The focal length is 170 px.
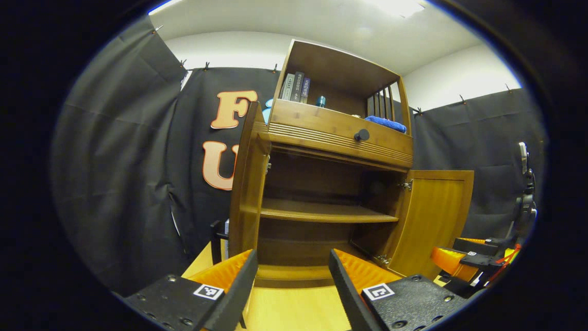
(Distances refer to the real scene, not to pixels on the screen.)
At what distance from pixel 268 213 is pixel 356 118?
426 mm

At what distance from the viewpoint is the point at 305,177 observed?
78.4 cm

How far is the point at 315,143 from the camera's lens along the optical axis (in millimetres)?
453

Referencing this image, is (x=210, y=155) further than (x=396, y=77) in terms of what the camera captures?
Yes

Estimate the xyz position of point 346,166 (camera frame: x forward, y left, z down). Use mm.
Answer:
(821, -269, 3)

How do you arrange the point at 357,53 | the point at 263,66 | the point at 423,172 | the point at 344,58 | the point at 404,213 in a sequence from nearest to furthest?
the point at 423,172 → the point at 404,213 → the point at 344,58 → the point at 263,66 → the point at 357,53

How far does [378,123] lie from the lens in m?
0.528

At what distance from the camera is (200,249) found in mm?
905

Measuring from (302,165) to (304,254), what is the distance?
0.489 m

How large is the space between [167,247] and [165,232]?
121 mm

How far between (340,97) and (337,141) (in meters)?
0.572

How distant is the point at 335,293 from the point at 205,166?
3.278ft

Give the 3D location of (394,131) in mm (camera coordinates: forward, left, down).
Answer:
(505, -362, -142)

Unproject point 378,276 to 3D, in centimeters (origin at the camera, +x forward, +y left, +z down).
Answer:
(7.1, -5.3, 7.9)

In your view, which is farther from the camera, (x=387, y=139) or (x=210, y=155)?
(x=210, y=155)

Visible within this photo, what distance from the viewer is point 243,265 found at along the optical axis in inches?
3.92

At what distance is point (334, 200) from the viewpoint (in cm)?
80.4

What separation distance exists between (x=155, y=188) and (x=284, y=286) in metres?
0.885

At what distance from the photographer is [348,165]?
0.824 metres

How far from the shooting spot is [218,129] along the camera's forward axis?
0.906m

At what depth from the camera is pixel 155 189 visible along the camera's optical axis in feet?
2.283

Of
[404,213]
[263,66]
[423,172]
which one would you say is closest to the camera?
[423,172]

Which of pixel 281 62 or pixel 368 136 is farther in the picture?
pixel 281 62
